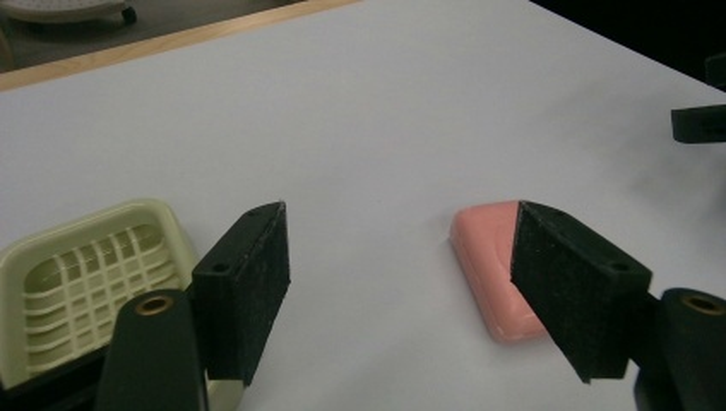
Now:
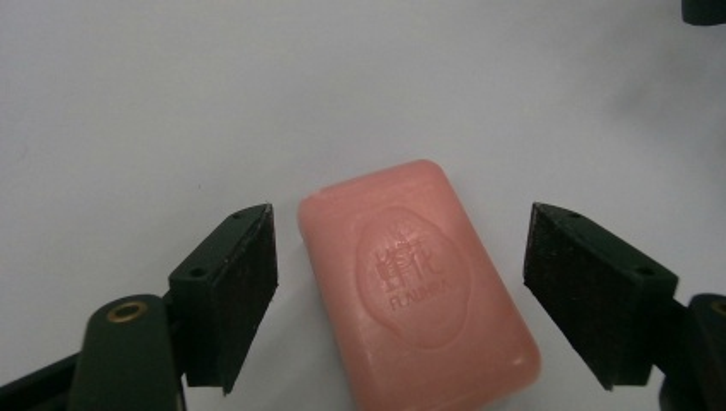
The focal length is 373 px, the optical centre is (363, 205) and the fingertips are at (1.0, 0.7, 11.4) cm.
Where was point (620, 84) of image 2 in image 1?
[634, 175]
